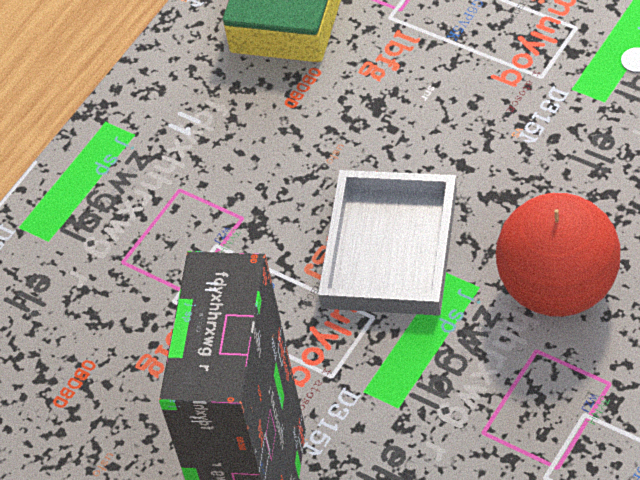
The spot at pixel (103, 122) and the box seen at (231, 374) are 0.40 m apart.
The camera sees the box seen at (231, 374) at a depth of 1.09 m.
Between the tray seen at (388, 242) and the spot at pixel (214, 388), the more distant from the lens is the tray seen at (388, 242).
